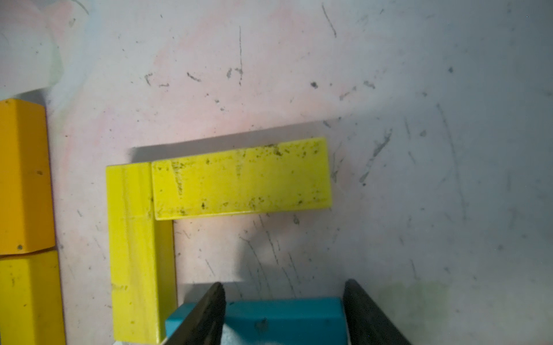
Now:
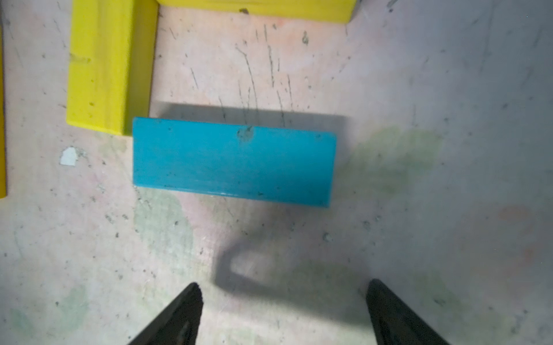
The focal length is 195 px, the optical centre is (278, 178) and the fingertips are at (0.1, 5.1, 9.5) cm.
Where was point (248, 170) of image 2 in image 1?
out of view
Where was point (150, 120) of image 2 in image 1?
[179, 321]
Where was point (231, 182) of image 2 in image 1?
out of view
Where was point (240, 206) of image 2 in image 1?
out of view
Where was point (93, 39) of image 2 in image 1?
[127, 270]
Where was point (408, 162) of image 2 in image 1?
[422, 315]
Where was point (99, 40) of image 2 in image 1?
[132, 270]
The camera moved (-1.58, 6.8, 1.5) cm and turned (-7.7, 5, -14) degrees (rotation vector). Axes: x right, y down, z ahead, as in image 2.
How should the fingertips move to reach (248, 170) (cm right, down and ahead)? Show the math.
Match in image 1: out of view, so can't triangulate
Estimated depth ≈ 8.3 cm
Right of the camera = (x - centre x) · depth / focal length = (248 - 278) · 8.3 / 195 = -1.3 cm
Down from the camera = (y - centre y) · depth / focal length = (170 - 178) · 8.3 / 195 = -0.3 cm
Offset = (right, down, depth) - fingertips = (-1.3, -0.3, 8.3) - (0.1, 5.1, 9.5) = (-1.4, -5.4, -1.2) cm
Would the fingertips close on that exact spot? no
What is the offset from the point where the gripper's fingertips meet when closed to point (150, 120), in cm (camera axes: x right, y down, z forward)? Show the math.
Match in image 1: (179, 321)
Lens distortion: small, but non-square pixels can throw off triangulation
Estimated depth ≈ 8.6 cm
Right of the camera ≈ -5.7 cm
Down from the camera ≈ -2.4 cm
Offset = (right, down, depth) - fingertips = (-5.7, -2.4, 8.6) - (0.1, 5.1, 9.5) = (-5.8, -7.5, -0.9) cm
Would the fingertips close on that exact spot? no
